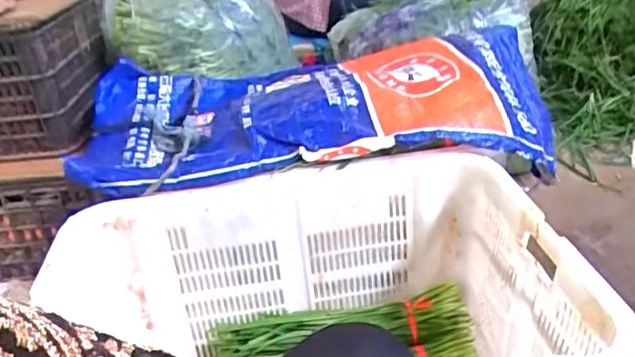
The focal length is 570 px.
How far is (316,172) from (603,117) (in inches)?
42.13

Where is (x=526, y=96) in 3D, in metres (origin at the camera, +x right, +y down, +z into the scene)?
(0.381, -0.150, 1.045)

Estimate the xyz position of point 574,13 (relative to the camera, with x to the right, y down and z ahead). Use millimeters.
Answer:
(755, -486, 1682)

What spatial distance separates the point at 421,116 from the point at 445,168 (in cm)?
11.4

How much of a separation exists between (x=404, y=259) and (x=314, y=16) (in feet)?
2.883

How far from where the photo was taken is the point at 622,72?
1.682 metres

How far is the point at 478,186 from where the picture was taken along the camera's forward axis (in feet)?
2.864

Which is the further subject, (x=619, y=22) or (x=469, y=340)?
(x=619, y=22)

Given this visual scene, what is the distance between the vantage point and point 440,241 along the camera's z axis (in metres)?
0.962

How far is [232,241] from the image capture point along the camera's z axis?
934 millimetres

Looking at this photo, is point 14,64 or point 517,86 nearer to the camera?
point 517,86

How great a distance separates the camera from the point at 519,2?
4.282 feet

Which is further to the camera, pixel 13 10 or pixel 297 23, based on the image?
pixel 297 23

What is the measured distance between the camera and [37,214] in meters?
1.343

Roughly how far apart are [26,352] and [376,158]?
2.400 feet

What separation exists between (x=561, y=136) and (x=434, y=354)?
0.834m

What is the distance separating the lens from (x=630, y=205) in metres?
1.316

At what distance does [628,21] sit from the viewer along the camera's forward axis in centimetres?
171.5

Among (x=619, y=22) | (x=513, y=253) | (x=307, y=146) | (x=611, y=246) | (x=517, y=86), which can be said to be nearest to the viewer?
(x=513, y=253)

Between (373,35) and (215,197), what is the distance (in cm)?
54.7

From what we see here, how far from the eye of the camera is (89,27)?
4.925ft

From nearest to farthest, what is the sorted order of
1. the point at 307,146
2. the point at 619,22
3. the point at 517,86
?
the point at 307,146 < the point at 517,86 < the point at 619,22

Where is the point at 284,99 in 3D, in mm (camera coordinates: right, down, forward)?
(-55, -133, 957)
